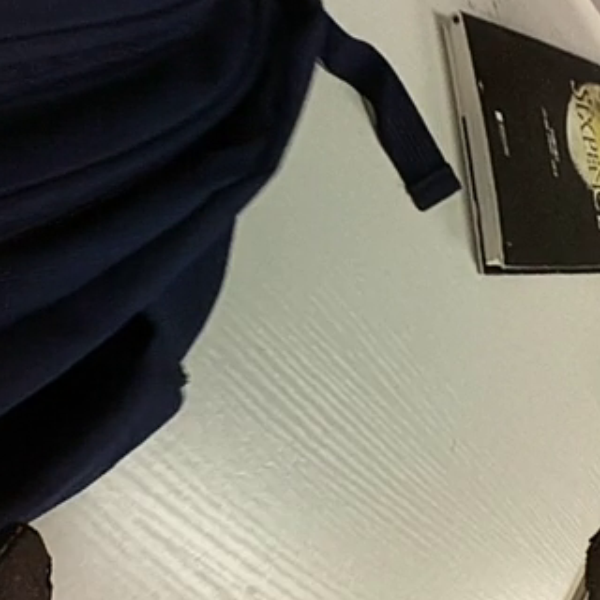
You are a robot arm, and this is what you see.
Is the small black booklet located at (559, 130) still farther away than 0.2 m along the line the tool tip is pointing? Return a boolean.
True
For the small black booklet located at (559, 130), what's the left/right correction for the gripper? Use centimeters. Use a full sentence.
Compared with the fingertips, the small black booklet located at (559, 130) sits off to the side by 14.4 cm right.
